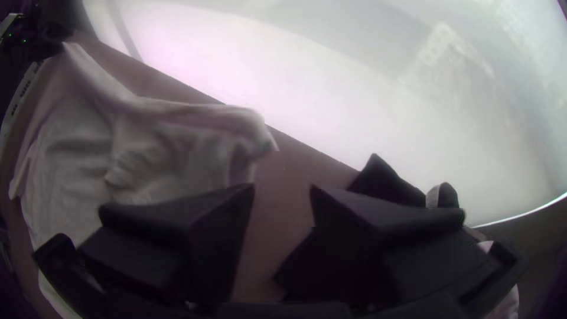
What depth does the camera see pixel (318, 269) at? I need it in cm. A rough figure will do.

16 centimeters

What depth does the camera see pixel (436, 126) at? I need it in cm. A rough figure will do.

24 centimeters

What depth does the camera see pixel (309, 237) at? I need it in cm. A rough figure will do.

18 centimeters

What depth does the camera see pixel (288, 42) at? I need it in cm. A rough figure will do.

27 centimeters

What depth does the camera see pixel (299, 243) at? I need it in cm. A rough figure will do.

18 centimeters

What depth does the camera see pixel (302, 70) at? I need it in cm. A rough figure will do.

27 centimeters

